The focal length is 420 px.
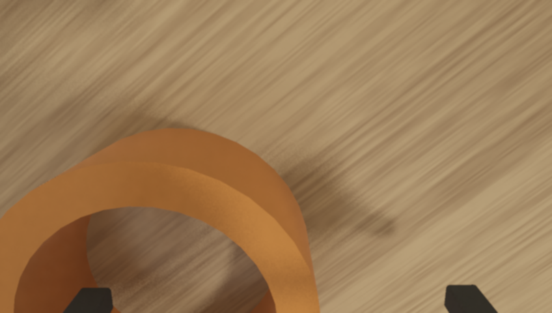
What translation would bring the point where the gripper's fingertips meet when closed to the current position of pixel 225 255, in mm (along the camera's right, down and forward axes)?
(-21, -3, 41)

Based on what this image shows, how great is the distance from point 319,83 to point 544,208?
10.1 cm

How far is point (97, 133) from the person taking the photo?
0.157m

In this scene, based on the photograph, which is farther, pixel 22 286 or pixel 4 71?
pixel 4 71

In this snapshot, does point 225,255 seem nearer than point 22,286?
No

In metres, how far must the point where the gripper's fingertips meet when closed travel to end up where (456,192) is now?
0.082

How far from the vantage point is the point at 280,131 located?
0.514 feet

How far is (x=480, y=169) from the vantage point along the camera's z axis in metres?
0.160

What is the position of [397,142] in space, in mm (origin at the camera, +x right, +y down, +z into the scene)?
(45, -5, 158)

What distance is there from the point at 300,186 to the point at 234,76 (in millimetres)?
48

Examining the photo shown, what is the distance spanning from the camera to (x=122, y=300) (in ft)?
0.570

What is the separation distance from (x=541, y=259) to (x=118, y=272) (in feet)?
0.559

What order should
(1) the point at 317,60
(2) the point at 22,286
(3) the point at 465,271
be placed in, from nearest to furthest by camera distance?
(2) the point at 22,286, (1) the point at 317,60, (3) the point at 465,271

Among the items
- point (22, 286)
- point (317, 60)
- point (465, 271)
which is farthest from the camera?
point (465, 271)

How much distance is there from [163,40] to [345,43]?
0.210ft

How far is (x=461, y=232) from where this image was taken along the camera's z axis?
167mm

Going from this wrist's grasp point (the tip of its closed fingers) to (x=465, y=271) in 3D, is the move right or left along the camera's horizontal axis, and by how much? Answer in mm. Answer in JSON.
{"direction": "right", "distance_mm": 76}

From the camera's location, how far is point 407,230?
16.7cm

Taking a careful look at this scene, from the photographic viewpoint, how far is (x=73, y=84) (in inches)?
5.99

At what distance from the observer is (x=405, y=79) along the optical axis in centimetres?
15.2

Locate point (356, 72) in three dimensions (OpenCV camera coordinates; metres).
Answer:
(0.029, -0.030, 0.151)

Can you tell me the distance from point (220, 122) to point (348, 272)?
0.259ft

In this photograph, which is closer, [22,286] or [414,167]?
[22,286]

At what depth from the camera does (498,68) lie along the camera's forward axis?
0.496 feet

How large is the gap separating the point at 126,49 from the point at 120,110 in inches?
0.86

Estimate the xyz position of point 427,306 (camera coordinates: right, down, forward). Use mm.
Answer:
(63, 62, 175)
